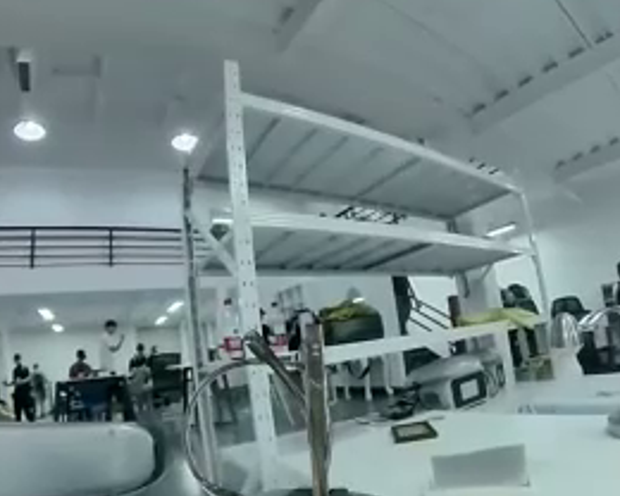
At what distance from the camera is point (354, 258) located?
1.725 meters

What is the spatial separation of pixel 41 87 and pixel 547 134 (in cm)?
569.7

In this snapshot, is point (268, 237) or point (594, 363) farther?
point (594, 363)

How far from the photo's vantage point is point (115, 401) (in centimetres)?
276.3

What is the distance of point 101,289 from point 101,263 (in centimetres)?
47.7

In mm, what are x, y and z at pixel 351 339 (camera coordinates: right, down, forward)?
(177, 389, 1479)

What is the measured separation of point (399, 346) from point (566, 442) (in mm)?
651

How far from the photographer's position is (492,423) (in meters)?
0.800

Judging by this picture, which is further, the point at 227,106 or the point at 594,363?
the point at 594,363

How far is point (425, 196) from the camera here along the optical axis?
213.8 cm

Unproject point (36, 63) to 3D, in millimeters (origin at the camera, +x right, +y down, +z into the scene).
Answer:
(-2995, -2132, 3331)

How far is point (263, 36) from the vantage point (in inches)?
82.05

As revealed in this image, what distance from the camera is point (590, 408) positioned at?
1.038 m

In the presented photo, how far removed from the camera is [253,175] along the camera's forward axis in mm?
1652

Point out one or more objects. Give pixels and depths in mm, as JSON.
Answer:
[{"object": "case", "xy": [478, 466], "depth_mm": 477}]

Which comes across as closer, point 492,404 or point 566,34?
point 492,404

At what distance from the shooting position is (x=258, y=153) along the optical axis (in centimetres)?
147.7

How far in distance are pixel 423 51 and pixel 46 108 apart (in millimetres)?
4465
